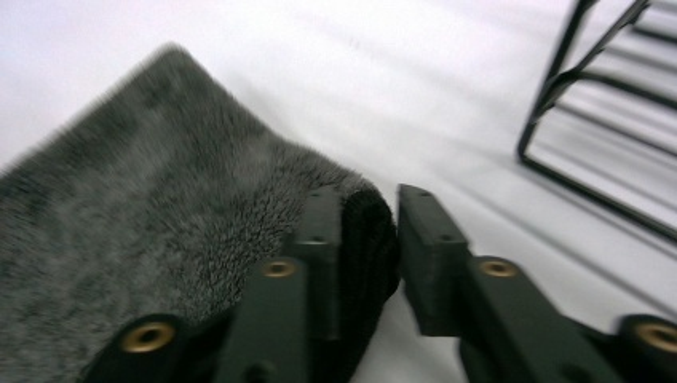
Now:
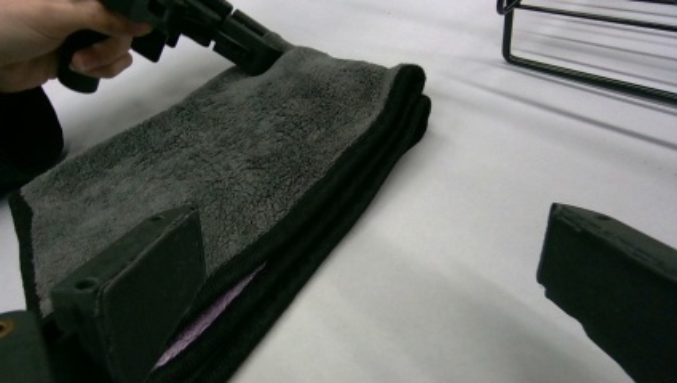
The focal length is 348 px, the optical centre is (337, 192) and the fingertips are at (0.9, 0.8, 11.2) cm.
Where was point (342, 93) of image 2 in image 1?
[277, 218]
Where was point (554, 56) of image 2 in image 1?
[581, 161]
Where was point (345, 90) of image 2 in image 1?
[283, 210]
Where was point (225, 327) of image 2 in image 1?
out of view
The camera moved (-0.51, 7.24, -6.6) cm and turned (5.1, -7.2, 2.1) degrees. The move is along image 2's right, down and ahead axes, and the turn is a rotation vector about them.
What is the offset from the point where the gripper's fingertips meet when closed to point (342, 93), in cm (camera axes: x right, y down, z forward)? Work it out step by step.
Same point in image 1: (277, 218)
Lens distortion: small
With the camera's turn undone = (277, 218) rotated by (-5.1, 7.2, -2.1) degrees = (322, 250)
Parallax in y = 250 - 93 = 157 px
Pixels from centre = 250 - 192 = 58 px
Depth = (focal length * move down - pixels from centre * move ahead) / parallax = (348 * 7.24 - 58 * (-6.6)) / 157 = (2519.52 - (-382.8)) / 157 = 2902.32 / 157 = 18.5 cm
Right of the camera = (x - centre x) * depth / focal length = (342 - 337) * 18.5 / 348 = 0.3 cm
Down from the camera = (y - centre y) * depth / focal length = (93 - 192) * 18.5 / 348 = -5.3 cm
From the fingertips = (right, down, depth) - fingertips = (0.3, -5.3, 18.5) - (0.9, 0.8, 11.2) = (-0.6, -6.1, 7.3) cm
Between the fingers? no
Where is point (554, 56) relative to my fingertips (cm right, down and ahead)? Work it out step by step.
Same point in image 1: (581, 161)
Lens distortion: small
With the camera's turn undone = (581, 161) rotated by (-5.1, 7.2, -2.1) degrees = (650, 180)
Parallax in y = 180 - 56 = 124 px
Pixels from centre = 180 - 192 = -12 px
Depth = (focal length * move down - pixels from centre * move ahead) / parallax = (348 * 7.24 - (-12) * (-6.6)) / 124 = (2519.52 - 79.2) / 124 = 2440.32 / 124 = 19.7 cm
Right of the camera ≈ 12.5 cm
Down from the camera ≈ -7.8 cm
From the fingertips = (right, down, depth) - fingertips = (12.5, -7.8, 19.7) - (0.9, 0.8, 11.2) = (11.6, -8.6, 8.5) cm
Between the fingers? no
